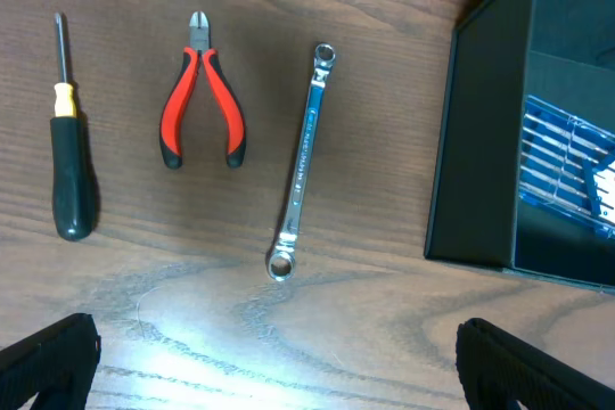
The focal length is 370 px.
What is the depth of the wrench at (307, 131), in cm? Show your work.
Actual span ≈ 16.8 cm
Endpoints: (277, 280), (325, 44)
Apparent span = √((325 − 277)² + (280 − 44)²) = 241 px
Depth = focal length × actual span / apparent span = 370 × 16.8 / 241 = 25.8 cm
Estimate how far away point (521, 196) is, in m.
0.275
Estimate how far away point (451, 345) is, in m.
0.261
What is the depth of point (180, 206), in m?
0.245
